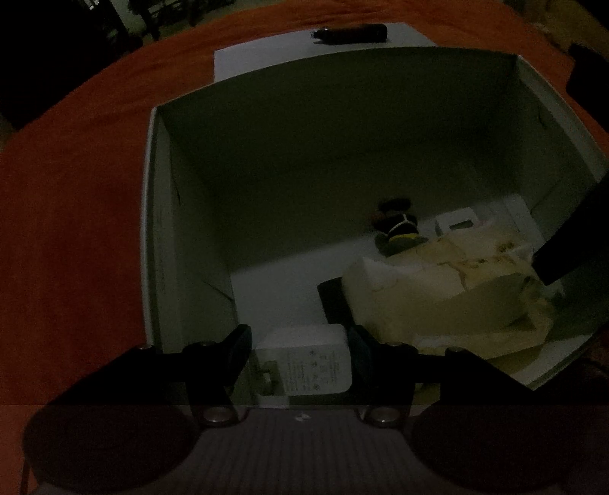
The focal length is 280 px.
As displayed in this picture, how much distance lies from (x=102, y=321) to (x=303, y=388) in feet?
0.862

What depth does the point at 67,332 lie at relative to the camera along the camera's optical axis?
0.847 feet

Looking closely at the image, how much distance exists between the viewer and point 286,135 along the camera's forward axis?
22.7cm

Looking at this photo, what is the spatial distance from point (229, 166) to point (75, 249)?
0.258 meters

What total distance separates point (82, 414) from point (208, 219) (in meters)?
0.199

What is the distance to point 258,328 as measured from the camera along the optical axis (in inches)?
8.82

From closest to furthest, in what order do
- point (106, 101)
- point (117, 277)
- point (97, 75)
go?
point (117, 277) → point (106, 101) → point (97, 75)

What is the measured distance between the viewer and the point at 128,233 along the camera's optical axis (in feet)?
0.951

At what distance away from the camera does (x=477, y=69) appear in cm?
18.2

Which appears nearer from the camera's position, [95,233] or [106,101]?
[95,233]

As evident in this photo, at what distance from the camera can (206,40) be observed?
17.50 inches

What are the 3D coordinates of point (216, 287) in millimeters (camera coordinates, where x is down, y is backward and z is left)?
(15, -205, 67)

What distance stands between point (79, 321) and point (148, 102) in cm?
36.9

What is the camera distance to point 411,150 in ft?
0.879

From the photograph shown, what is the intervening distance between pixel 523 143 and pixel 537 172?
0.112 ft

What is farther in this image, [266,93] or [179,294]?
[266,93]

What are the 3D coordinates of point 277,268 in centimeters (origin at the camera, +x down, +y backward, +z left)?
(0.1, -23.9, 2.4)

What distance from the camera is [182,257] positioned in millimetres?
164

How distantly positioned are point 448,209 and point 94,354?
40.6 cm

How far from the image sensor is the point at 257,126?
0.209 m

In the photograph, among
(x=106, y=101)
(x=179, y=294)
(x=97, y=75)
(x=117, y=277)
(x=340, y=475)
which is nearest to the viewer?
(x=340, y=475)

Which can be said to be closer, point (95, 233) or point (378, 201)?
point (378, 201)

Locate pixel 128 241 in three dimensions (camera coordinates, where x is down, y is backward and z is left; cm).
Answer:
(-3.1, -28.7, 20.8)
